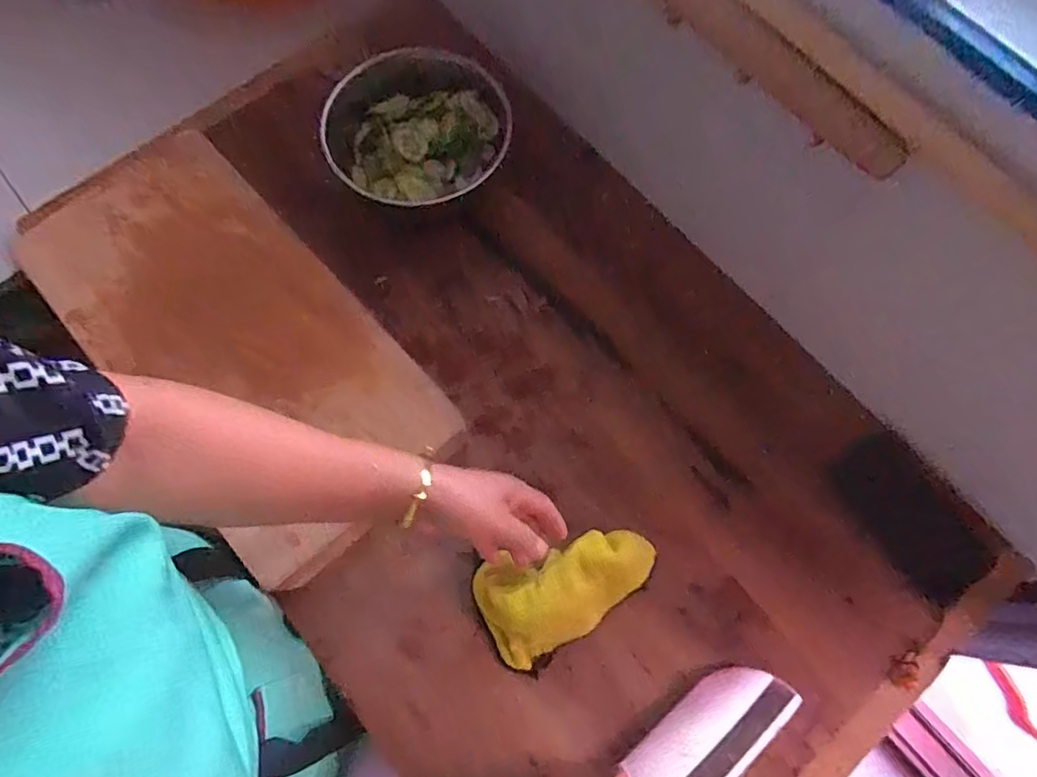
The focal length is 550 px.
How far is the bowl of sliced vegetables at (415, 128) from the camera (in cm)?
63.5
